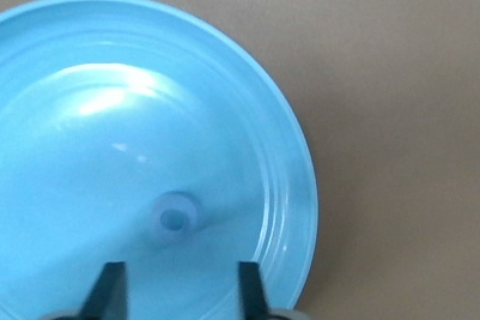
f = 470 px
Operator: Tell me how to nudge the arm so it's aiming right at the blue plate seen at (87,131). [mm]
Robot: left: 49 mm; up: 47 mm
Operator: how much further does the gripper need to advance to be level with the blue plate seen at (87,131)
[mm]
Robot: approximately 66 mm
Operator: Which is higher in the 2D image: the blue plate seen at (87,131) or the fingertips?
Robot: the blue plate seen at (87,131)
